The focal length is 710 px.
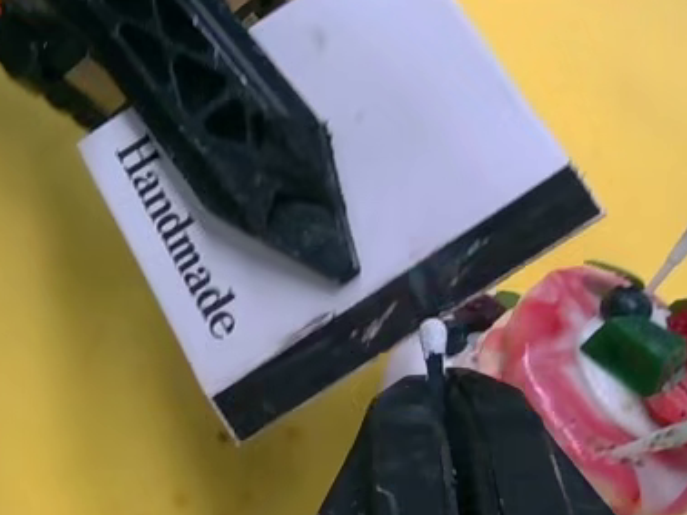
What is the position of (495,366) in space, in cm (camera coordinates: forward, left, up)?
(20.9, -4.6, -3.3)

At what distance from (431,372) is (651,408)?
120 mm

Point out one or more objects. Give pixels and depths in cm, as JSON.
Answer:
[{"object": "cake", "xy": [624, 386], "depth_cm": 19.0}, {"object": "match", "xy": [431, 339], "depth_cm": 10.8}]

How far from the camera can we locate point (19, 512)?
7.43 inches

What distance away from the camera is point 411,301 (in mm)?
131

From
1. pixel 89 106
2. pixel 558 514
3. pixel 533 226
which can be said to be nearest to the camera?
pixel 558 514

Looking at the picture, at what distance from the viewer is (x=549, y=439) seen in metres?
0.07

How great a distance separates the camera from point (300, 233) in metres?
0.13

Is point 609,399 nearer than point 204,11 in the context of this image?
No

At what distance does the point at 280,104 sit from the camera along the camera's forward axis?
0.440ft

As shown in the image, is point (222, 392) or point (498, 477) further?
point (222, 392)

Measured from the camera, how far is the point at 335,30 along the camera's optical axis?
145mm

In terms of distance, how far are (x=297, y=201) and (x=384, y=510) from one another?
0.08 meters

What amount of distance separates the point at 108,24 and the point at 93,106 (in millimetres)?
44

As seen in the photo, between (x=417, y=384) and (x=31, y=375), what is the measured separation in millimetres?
159

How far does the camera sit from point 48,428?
0.20m

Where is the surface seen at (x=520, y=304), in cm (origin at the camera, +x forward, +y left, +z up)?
(21.9, -5.6, -1.5)

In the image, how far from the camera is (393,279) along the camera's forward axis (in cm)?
13.2
